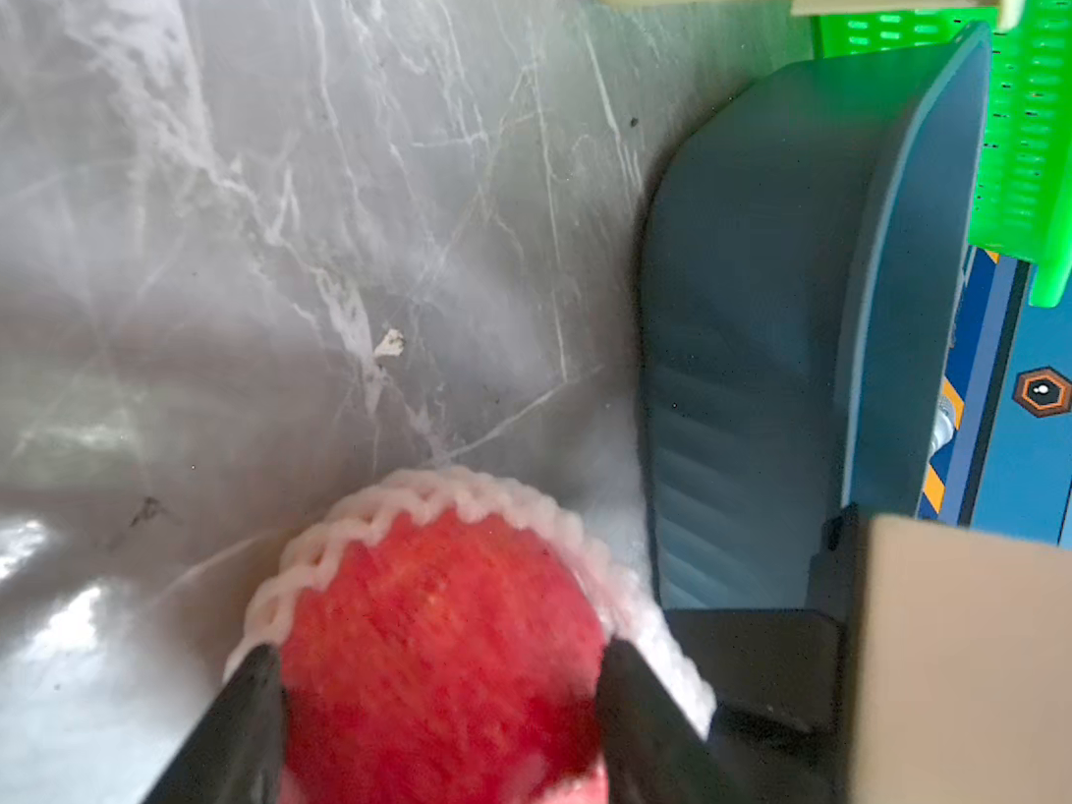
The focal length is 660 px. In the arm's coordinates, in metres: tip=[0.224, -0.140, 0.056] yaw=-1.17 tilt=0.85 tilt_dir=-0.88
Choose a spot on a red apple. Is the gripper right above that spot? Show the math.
Red apple: pixel (443, 675)
Going straight down, the gripper lands at: (446, 679)
Gap right in the picture ≈ -0.003 m
Gap up in the picture ≈ 0.003 m
Picture right, in the arm's axes = (cos(yaw), sin(yaw)) = (cos(-1.17), sin(-1.17)) = (0.390, -0.921)
Picture up, in the arm's axes = (-sin(yaw), cos(yaw)) = (0.921, 0.390)
Move = gap right × picture right + gap up × picture up = -0.003 × (0.390, -0.921) + 0.003 × (0.921, 0.390) = (0.002, 0.004) m
Goal = tip + move = (0.224, -0.140) + (0.002, 0.004) = (0.226, -0.136) m
Length of the move = √(0.002² + 0.004²) = 0.004 m
Lined up (within 0.02 m)? 0.004 < 0.02, so yes
